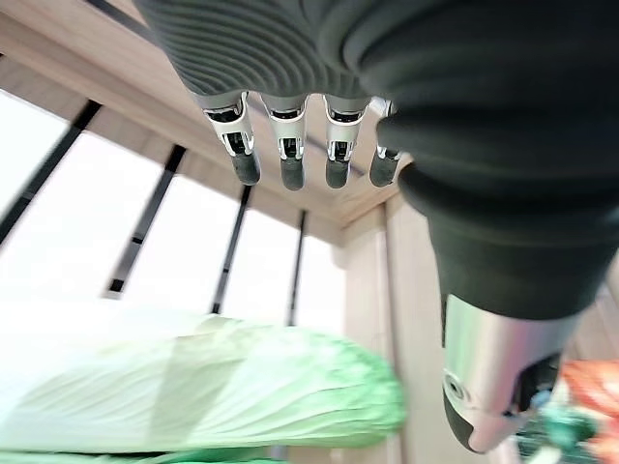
How far away does pixel column 252, row 53 sit from the point where this was shot (m)? 0.071m
how far away is pixel column 427, row 197 from the camera in this shot
Use m. 0.058m
What's the range from the camera to pixel column 511, row 284 (m)? 0.057m
What's the depth of pixel column 497, row 119 in this frame (m)? 0.044m
Find the distance between pixel column 234, row 113 and pixel column 511, row 284. Use m. 0.126m
am i right that pixel column 379, row 43 is further from camera than pixel column 234, row 113
Answer yes or no. No
